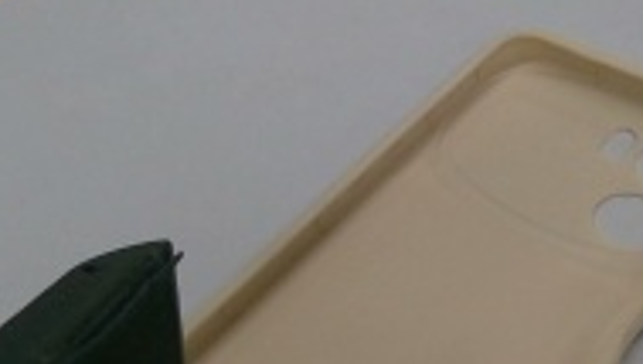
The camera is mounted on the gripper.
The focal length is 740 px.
d(the point at (375, 260), the case at (460, 335)) = 3.0 cm
distance the point at (45, 137) to the point at (495, 144) = 13.6 cm
measured distance the point at (301, 226) to the point at (45, 195) = 8.0 cm
viewer distance to the case at (460, 335) = 16.3 cm
spatial distance the point at (256, 22) to the point at (331, 66) = 3.9 cm
the point at (331, 66) camera depth = 23.5 cm
the point at (495, 144) range from camera = 20.0 cm
